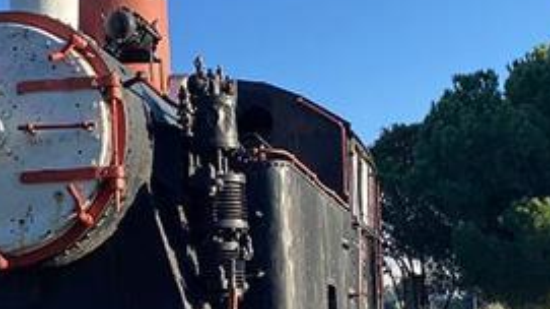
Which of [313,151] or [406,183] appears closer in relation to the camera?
[313,151]

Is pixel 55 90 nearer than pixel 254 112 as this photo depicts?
Yes

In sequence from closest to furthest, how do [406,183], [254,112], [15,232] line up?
[15,232] < [254,112] < [406,183]

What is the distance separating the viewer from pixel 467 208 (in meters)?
22.2

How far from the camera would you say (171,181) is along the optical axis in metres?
6.49

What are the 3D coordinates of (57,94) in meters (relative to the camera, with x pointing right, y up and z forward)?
(-1.16, 0.32, 5.89)

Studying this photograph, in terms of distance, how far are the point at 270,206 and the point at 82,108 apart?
1.29 metres

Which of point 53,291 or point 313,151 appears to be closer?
point 53,291

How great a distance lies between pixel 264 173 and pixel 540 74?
17.8 meters

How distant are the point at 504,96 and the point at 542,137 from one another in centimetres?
217

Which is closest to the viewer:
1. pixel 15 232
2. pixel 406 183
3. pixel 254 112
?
pixel 15 232

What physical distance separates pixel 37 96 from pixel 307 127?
3.72 metres

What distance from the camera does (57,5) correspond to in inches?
262

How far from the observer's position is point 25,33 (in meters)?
6.01

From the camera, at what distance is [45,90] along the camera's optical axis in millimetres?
5901

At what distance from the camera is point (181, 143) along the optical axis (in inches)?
259

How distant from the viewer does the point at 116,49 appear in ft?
24.5

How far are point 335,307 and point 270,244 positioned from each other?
7.45ft

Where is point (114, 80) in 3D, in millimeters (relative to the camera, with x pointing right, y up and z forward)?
(-857, 396, 5909)

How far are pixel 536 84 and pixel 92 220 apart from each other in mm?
18716

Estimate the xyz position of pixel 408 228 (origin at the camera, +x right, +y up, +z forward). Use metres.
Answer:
(2.96, -1.65, 24.72)

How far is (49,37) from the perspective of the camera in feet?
19.6

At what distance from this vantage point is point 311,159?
9.31 m
